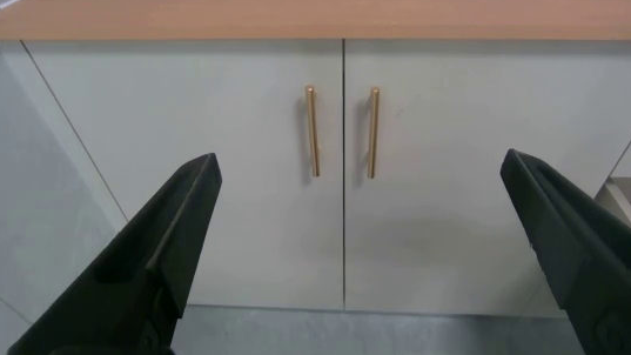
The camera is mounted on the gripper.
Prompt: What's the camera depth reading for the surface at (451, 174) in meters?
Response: 0.606 metres

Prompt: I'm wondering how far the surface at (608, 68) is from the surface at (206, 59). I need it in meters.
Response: 0.503 metres

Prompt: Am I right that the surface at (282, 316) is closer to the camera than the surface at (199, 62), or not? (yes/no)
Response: no

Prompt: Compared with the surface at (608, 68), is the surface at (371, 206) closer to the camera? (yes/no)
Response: no

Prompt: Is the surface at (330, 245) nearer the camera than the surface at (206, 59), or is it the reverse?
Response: the surface at (206, 59)

